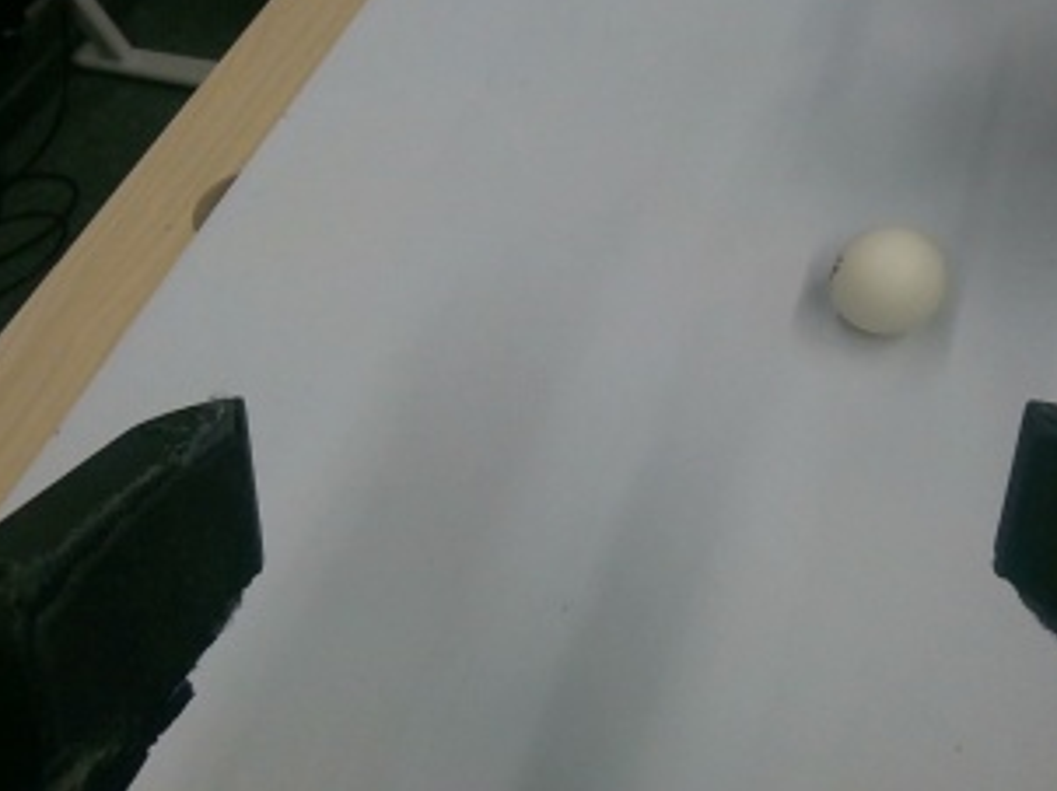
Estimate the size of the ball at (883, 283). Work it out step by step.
Real size ~ 4.2 cm
Opposite edges: (824, 283), (946, 283)
Size in the image = 946 - 824 = 122 px
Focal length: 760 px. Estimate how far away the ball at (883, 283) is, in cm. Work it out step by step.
Distance = focal length * real size / size in the image = 760 * 4.2 / 122 = 26.2 cm
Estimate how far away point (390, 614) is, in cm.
27.5
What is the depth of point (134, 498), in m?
0.066
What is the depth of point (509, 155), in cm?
37.5
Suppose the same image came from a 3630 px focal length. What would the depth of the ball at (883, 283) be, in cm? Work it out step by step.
Distance = focal length * real size / size in the image = 3630 * 4.2 / 122 = 125.0 cm
